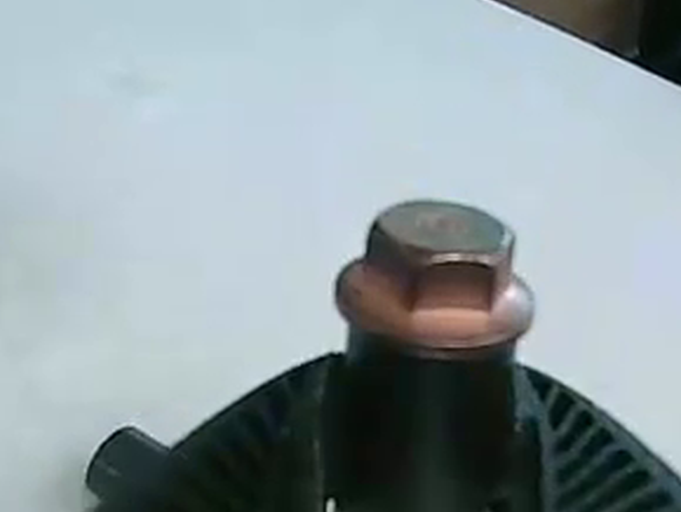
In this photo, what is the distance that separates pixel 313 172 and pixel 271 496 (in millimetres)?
296

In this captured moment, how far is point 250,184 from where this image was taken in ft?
1.26

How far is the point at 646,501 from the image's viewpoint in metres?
0.10

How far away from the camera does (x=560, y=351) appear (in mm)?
335

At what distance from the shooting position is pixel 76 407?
0.28 m

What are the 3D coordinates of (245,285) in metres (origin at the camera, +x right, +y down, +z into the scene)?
(-0.029, 0.009, 0.335)

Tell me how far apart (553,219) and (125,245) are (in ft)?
0.53

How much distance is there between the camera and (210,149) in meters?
0.40

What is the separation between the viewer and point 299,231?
0.36 metres

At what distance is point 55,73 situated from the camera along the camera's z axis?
428 mm

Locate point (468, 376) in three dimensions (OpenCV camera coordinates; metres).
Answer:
(0.014, 0.013, 0.116)

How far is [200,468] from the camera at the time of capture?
0.11 metres

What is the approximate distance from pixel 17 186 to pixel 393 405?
0.27 metres

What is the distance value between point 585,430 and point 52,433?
18.9cm

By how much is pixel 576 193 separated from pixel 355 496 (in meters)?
0.31

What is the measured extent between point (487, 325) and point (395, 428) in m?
0.02

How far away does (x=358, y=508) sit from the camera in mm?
127

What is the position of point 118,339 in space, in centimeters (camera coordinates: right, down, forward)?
(-6.2, 2.3, 30.7)
